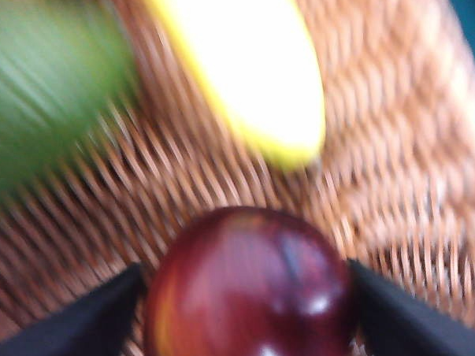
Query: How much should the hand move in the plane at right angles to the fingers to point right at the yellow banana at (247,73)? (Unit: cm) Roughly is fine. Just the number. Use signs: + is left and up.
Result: (+0, +6)
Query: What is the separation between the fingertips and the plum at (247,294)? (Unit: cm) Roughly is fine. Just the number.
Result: 3
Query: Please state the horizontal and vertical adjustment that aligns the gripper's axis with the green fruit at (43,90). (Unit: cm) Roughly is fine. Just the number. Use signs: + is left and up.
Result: (+5, +6)
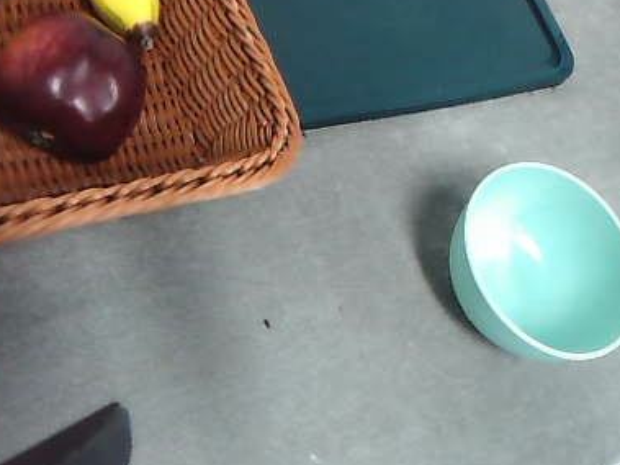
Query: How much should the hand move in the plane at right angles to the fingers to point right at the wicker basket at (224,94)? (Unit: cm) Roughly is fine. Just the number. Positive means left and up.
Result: (+10, +1)
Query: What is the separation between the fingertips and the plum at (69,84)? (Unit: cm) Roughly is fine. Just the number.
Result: 27
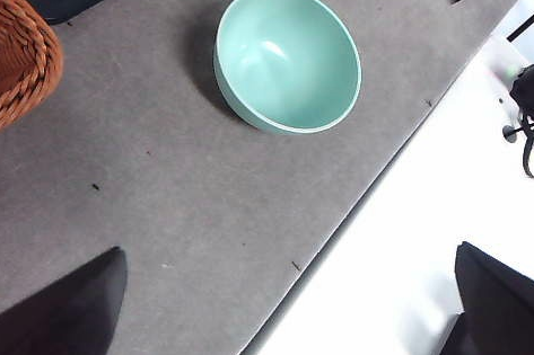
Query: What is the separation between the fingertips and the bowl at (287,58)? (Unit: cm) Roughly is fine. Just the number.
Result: 34
